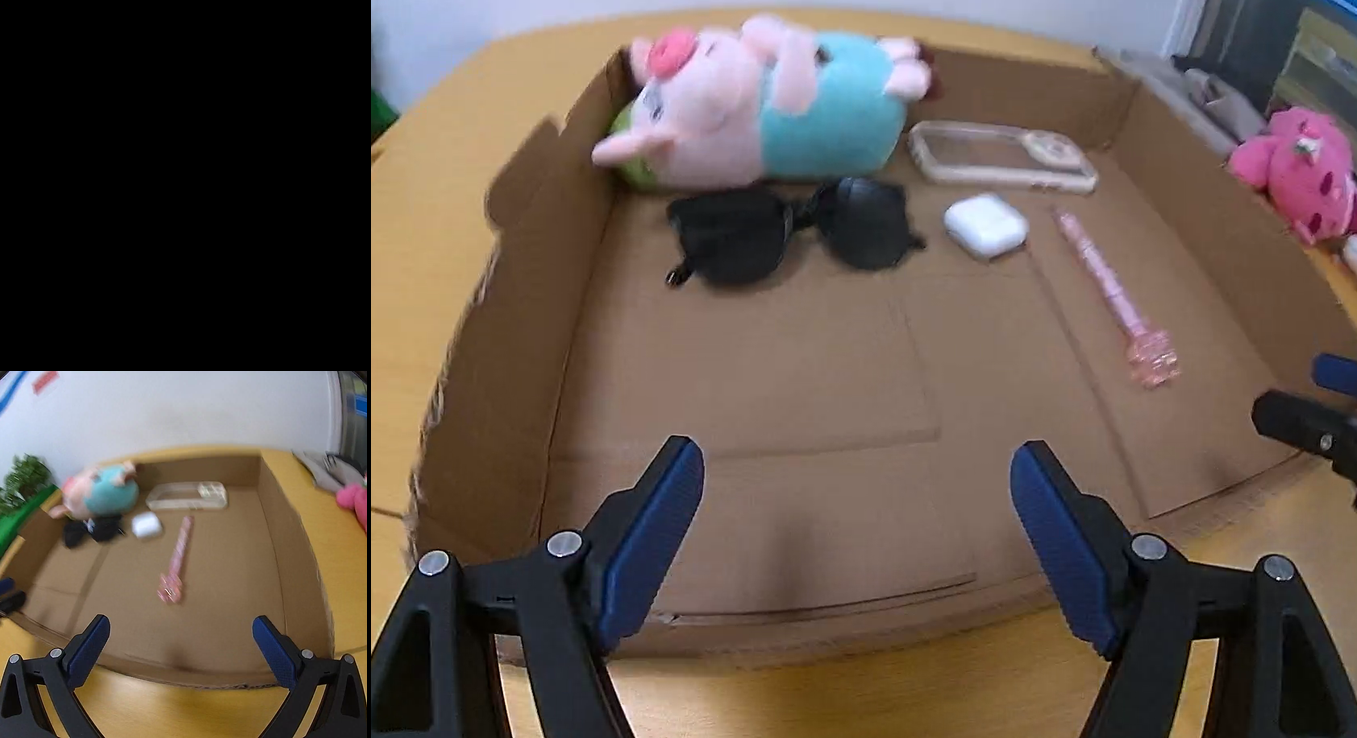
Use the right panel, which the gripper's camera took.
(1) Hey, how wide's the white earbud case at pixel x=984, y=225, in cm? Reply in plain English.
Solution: The width of the white earbud case at pixel x=984, y=225 is 4.5 centimetres.
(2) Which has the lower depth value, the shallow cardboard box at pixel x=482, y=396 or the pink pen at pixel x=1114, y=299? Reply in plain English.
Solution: Of the two, the shallow cardboard box at pixel x=482, y=396 and the pink pen at pixel x=1114, y=299, the one nearest the camera is the shallow cardboard box.
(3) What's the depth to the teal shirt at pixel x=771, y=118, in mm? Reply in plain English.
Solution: Measured from the camera, the teal shirt at pixel x=771, y=118 is 249 millimetres away.
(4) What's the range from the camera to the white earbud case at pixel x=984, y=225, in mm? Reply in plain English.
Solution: From where the picture was taken, the white earbud case at pixel x=984, y=225 is about 277 millimetres away.
